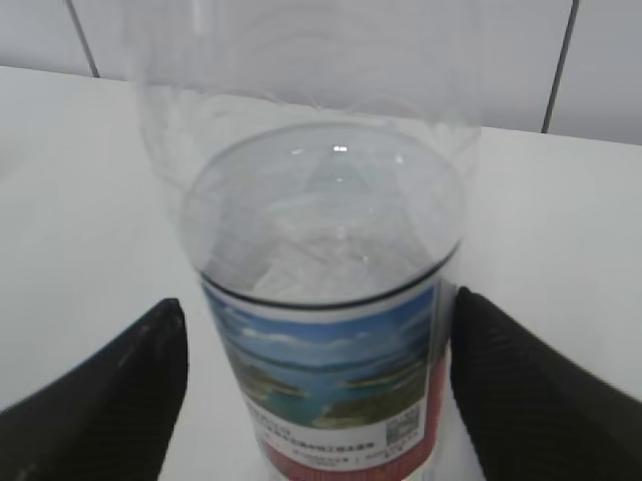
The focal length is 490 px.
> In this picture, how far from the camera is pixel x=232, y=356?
120 millimeters
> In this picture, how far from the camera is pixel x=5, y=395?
228 millimeters
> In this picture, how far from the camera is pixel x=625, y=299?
234 millimeters
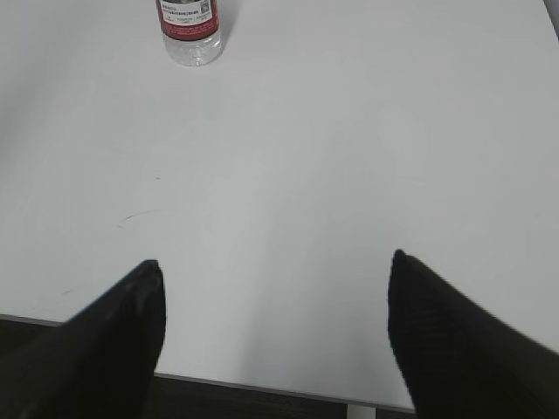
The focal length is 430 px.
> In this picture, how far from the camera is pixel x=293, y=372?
309 millimeters
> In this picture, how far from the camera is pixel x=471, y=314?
86 millimeters
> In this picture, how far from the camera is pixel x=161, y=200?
386 millimeters
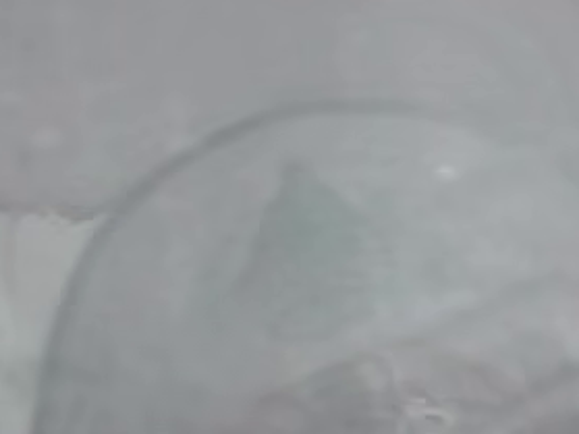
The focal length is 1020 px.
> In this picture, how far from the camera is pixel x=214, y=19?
360 millimeters
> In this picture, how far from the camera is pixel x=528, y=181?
337 millimeters
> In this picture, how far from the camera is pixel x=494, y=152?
340 millimeters
